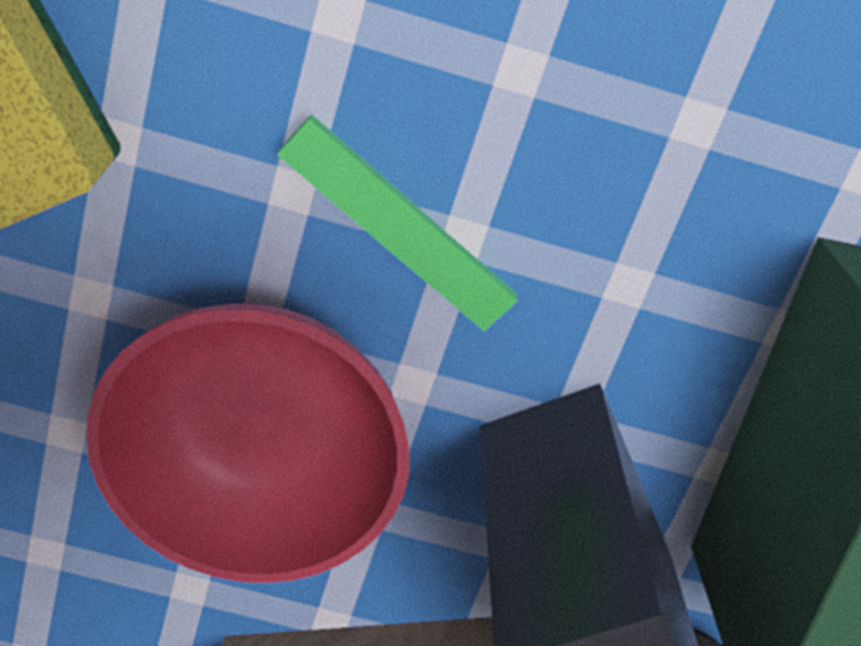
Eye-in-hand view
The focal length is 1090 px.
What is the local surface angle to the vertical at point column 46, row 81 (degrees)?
1
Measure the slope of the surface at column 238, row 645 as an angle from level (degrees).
90
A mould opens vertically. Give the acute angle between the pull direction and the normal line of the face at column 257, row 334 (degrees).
25
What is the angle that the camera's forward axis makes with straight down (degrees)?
27
